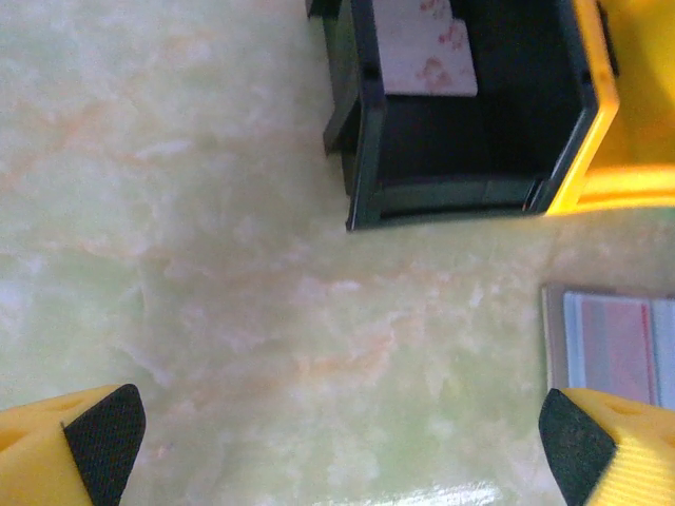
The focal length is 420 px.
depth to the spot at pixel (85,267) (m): 0.20
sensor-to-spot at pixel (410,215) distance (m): 0.22
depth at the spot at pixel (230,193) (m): 0.23
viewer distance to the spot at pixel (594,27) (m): 0.21
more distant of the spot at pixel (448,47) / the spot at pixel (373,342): spot at pixel (448,47)
